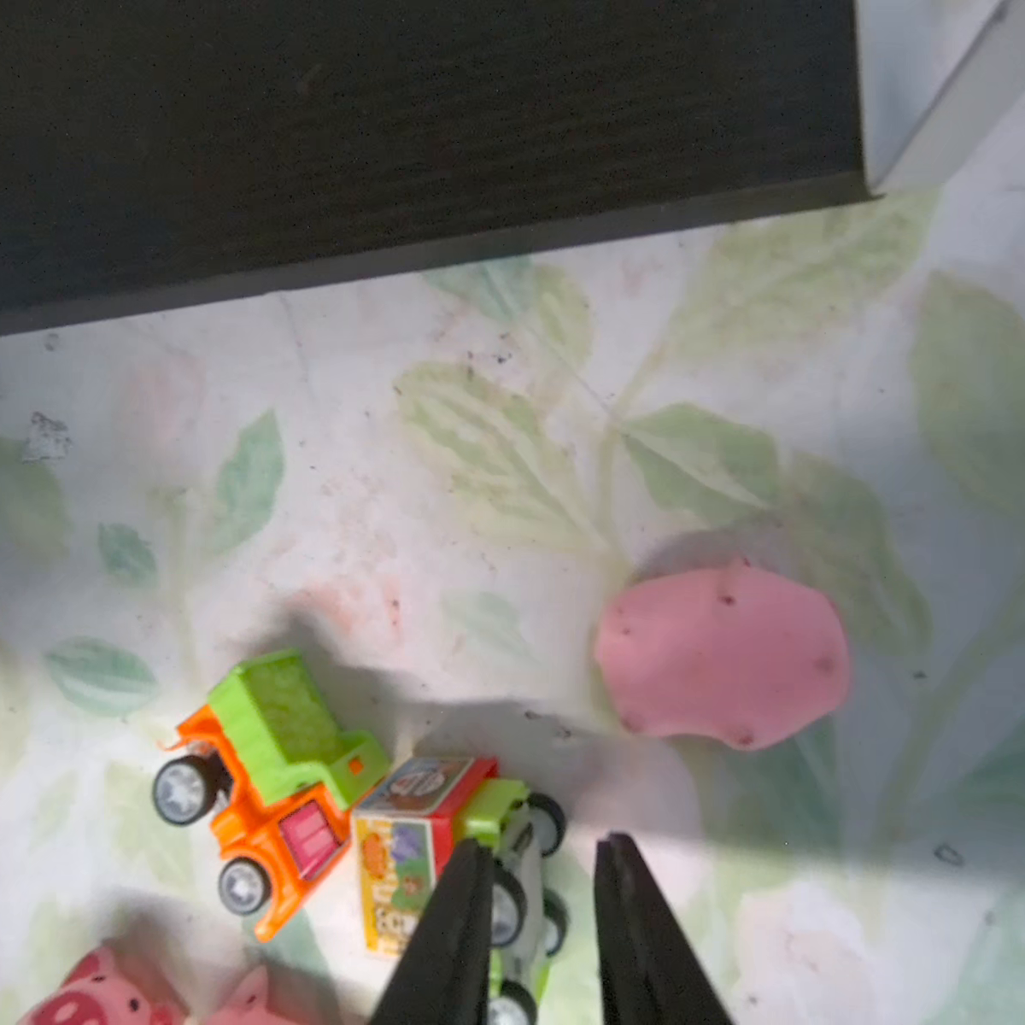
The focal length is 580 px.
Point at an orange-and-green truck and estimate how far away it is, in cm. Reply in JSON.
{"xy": [267, 759], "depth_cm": 12.0}
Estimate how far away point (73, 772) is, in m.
0.160
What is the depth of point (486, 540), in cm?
13.7
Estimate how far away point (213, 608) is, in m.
0.151
